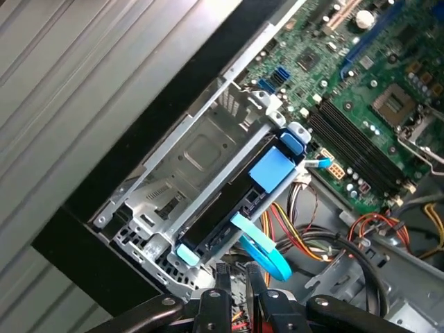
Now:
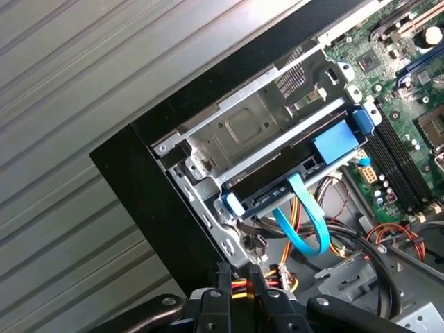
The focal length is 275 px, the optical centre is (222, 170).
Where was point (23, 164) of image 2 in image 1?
[1, 241]
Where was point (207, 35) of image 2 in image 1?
[146, 73]
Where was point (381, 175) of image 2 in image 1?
[349, 169]
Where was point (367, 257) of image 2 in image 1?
[351, 256]
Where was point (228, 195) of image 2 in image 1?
[179, 247]
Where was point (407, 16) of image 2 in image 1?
[333, 8]
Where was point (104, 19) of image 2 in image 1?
[43, 83]
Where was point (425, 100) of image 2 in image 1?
[373, 84]
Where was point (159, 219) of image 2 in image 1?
[115, 290]
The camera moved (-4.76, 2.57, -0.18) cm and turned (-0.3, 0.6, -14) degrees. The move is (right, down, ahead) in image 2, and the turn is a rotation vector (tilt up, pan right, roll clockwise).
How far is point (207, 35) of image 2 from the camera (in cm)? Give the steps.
Match in image 1: (146, 73)
Lens distortion: small
With the camera's turn undone = (146, 73) rotated by (0.3, -0.6, 14) degrees = (169, 55)
Disparity in x = 169 - 207 = -38 px
Pixels from centre = 169 - 222 = -53 px
Depth = (focal length · move right - pixels from centre · move ahead) / disparity = (275 · (-4.76) - (-53) · (-0.18)) / (-38) = (-1309 - 9.54) / (-38) = -1318.54 / (-38) = 34.7 cm
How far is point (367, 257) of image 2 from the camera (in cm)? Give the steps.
Match in image 1: (351, 256)
Lens distortion: small
With the camera's turn undone = (351, 256) rotated by (0.3, -0.6, 14) degrees = (323, 282)
Disparity in x = 323 - 367 = -44 px
Pixels from centre = 323 - 222 = 101 px
Depth = (focal length · move right - pixels from centre · move ahead) / disparity = (275 · (-4.76) - 101 · (-0.18)) / (-44) = (-1309 - (-18.18)) / (-44) = -1290.82 / (-44) = 29.3 cm
